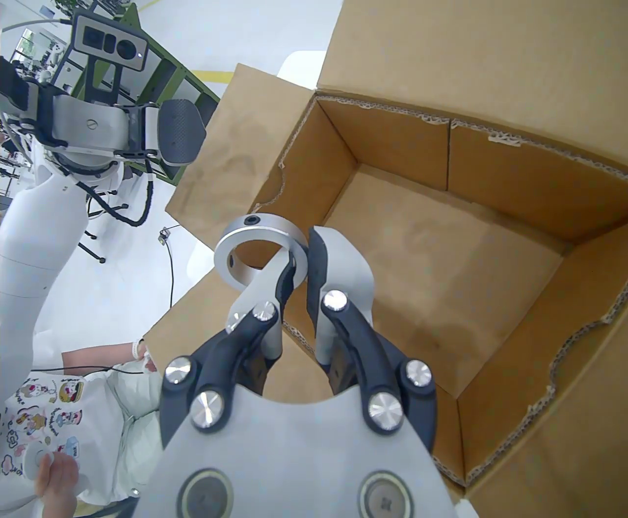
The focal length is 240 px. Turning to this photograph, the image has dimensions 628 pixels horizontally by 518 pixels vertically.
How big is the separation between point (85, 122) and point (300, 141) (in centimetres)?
20.5

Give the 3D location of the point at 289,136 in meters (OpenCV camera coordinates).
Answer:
(-0.018, -0.134, 0.270)

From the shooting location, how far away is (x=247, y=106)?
292mm

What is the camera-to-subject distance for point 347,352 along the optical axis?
7.3 centimetres

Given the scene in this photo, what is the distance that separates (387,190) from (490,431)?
299 millimetres

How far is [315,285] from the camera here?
98 mm

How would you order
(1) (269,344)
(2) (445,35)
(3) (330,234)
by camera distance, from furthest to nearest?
1. (2) (445,35)
2. (3) (330,234)
3. (1) (269,344)

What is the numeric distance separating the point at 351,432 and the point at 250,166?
0.286 meters

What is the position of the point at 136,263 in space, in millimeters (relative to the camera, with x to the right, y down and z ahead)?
(-1344, 97, 1847)

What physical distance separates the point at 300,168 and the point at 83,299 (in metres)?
2.894

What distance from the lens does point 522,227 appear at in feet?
0.853

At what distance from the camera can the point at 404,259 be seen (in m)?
0.325

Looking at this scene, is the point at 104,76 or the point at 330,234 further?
the point at 104,76

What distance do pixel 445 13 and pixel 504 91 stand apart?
84 millimetres

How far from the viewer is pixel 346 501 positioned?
43mm

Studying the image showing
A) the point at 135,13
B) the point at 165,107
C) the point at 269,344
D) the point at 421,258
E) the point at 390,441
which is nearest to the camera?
the point at 390,441

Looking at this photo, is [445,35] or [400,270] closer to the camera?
[445,35]

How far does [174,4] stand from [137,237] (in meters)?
3.459

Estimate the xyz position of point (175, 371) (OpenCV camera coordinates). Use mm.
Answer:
(-38, 36, 69)

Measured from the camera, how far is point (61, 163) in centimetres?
22.4

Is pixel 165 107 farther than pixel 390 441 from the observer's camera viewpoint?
Yes

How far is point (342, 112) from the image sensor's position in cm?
26.1

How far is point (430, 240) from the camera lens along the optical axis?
31.2 cm
